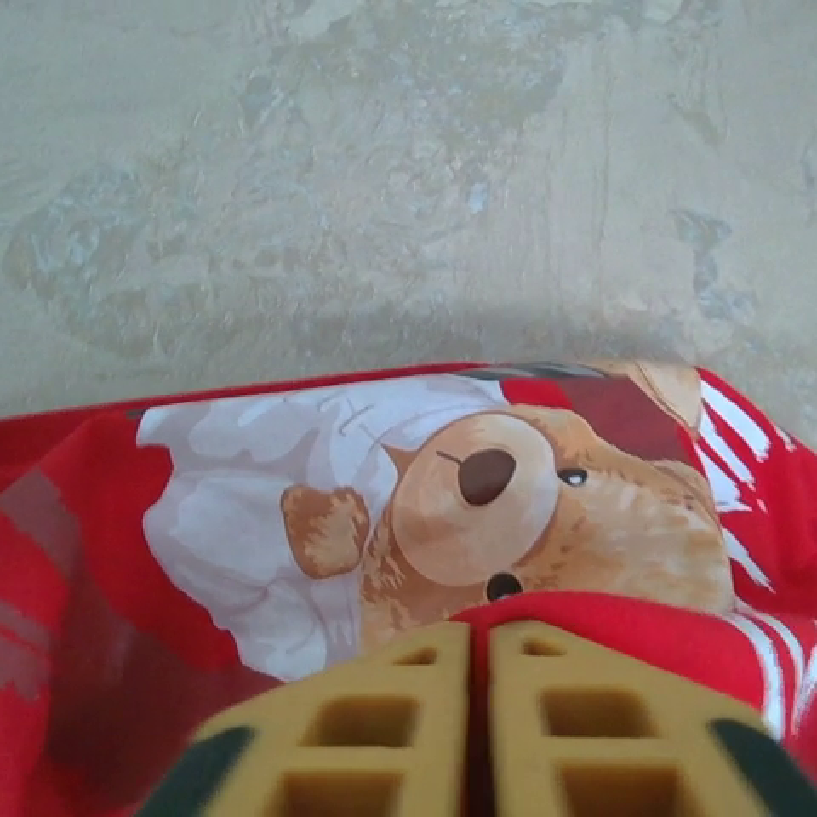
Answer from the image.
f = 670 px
From the wrist camera view, is the red cloth located at column 89, row 727 on the gripper's left side?
Answer:
yep
Suppose you drive the end effector forward by 8.1 centimeters. Would you still come up short of the red cloth located at column 89, row 727?
Answer:
nope
Up or down from the gripper's aim in the wrist cam: how far to the red cloth located at column 89, row 727? Use a full sentence.
Answer:
Seen from the wrist camera, the red cloth located at column 89, row 727 sits off the gripper axis vertically, at 7.8 centimeters down.
